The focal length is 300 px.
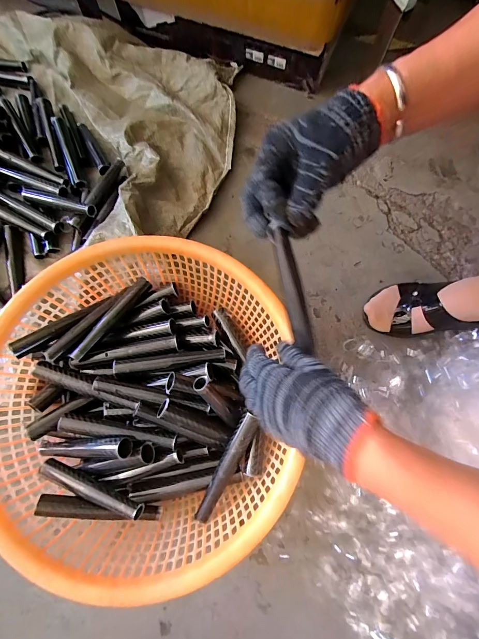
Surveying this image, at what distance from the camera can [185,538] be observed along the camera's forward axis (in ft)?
1.191

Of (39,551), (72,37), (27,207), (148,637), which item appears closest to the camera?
(39,551)

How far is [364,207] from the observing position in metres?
0.552

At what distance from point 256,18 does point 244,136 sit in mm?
207

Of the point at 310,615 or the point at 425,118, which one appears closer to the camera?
the point at 425,118

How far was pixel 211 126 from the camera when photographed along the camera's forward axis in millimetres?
557

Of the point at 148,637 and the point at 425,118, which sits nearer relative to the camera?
the point at 425,118

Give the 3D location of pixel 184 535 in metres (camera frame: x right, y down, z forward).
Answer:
(-0.068, 0.266, 0.368)

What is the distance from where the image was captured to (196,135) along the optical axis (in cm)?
58.6

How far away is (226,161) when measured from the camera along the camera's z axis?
569 millimetres

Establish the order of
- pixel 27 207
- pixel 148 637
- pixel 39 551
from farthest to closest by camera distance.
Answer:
pixel 27 207 → pixel 148 637 → pixel 39 551

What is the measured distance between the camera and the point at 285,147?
0.255 metres

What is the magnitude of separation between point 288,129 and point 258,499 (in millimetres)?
380

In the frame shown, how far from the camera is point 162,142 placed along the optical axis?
57.3 cm

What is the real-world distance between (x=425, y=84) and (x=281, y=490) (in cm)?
40.4

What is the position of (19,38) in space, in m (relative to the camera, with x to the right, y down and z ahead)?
(-0.434, -0.555, 0.589)

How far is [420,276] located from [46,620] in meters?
0.758

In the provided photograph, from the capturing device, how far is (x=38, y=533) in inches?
13.32

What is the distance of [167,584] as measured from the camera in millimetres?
307

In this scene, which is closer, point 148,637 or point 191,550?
point 191,550

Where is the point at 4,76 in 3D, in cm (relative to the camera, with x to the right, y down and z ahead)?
(-46.3, -47.9, 58.7)

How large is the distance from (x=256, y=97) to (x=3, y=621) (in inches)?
37.35

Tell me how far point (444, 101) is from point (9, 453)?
1.954 feet
